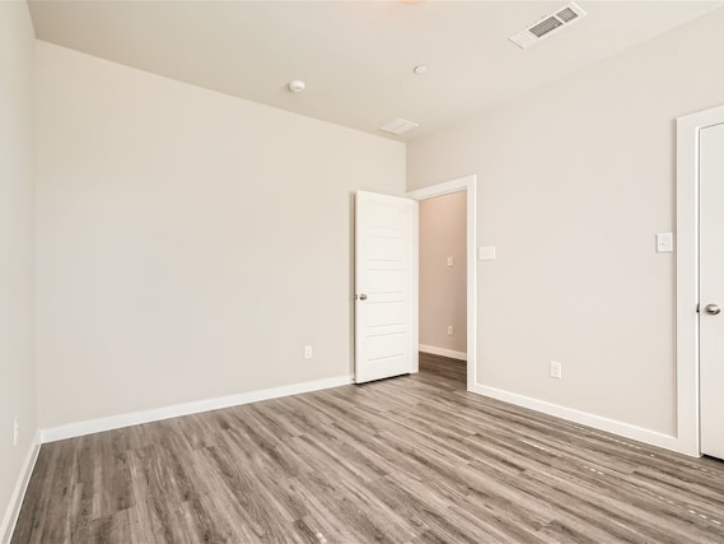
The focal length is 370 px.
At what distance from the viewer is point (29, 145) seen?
2.41 meters

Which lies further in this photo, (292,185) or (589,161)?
(292,185)

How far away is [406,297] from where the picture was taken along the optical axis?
464cm

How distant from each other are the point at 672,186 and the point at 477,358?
7.07 feet

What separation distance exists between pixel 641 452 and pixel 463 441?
3.85ft

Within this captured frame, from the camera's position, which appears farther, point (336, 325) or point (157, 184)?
point (336, 325)

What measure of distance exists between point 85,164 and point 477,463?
3.56 metres

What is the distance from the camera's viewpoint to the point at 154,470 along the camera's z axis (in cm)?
225

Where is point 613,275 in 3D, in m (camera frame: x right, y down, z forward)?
(1.94, 0.03, 2.91)

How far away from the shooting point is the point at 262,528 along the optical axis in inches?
68.5

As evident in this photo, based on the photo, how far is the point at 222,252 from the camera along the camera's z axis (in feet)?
11.2

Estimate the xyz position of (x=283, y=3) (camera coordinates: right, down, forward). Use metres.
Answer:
(-0.50, -1.70, 2.32)

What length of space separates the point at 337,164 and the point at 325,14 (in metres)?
1.86

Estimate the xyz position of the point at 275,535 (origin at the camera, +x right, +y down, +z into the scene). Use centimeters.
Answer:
(-40, 121, 169)

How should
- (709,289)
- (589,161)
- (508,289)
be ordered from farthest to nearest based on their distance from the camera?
(508,289) → (589,161) → (709,289)

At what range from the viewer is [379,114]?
3.92m

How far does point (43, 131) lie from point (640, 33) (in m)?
4.37

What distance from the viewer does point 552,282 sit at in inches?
130

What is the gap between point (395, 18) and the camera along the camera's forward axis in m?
2.47

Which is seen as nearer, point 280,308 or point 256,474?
point 256,474

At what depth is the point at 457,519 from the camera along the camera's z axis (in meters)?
1.82

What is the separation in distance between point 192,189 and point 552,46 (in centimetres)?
311

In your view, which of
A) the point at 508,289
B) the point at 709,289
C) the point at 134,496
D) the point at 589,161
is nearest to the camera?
the point at 134,496
